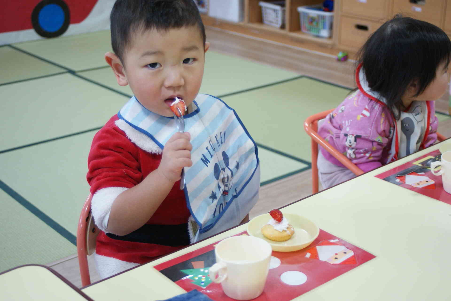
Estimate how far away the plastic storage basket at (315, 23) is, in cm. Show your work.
Opposite edges: (299, 20), (333, 20)
Actual size: about 25.8 cm
Apparent size = 333 - 299 = 34 px
Focal length: about 520 px
Depth = focal length * actual size / apparent size = 520 * 25.8 / 34 = 394.6 cm
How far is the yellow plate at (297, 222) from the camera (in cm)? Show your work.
Opposite edges: (246, 231), (319, 231)
Actual size: about 10.9 cm
Apparent size = 319 - 246 = 73 px
Depth = focal length * actual size / apparent size = 520 * 10.9 / 73 = 77.6 cm
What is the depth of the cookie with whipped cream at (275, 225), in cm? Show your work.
Opposite edges: (263, 225), (290, 238)
Actual size: about 4.4 cm
Apparent size = sqrt((290 - 263)^2 + (238 - 225)^2) = 30 px
Depth = focal length * actual size / apparent size = 520 * 4.4 / 30 = 76.3 cm
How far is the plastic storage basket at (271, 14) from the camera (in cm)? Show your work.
Opposite edges: (279, 1), (279, 28)
Actual size: about 23.3 cm
Apparent size = 28 - 1 = 27 px
Depth = focal length * actual size / apparent size = 520 * 23.3 / 27 = 448.7 cm
